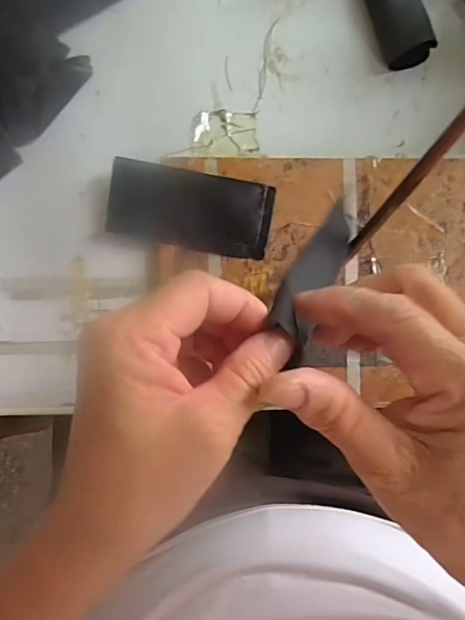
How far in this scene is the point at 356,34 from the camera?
0.381 metres

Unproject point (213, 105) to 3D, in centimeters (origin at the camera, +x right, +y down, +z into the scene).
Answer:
(-1.4, -15.2, 37.1)

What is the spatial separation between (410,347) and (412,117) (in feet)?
0.929

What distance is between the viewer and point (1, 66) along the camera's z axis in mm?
346

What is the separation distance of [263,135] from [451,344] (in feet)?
0.867

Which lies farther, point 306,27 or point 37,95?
point 306,27

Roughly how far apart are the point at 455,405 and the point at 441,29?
352 mm

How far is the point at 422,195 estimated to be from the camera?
354 millimetres

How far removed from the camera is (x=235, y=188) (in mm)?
344

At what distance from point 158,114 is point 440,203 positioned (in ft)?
0.720

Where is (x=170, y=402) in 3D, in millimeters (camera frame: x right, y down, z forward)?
(-21, 32, 157)

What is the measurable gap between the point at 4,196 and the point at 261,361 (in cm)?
27.3

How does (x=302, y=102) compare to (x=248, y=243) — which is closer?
(x=248, y=243)

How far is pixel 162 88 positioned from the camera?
371 mm

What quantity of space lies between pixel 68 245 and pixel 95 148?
75 millimetres

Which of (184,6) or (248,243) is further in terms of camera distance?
(184,6)

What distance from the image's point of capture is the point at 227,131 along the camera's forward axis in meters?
0.368

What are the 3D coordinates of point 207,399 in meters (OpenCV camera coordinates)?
(-0.009, 0.031, 0.158)

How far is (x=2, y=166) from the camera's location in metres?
0.350

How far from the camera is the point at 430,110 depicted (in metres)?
0.376

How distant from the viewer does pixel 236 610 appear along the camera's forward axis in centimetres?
26.5
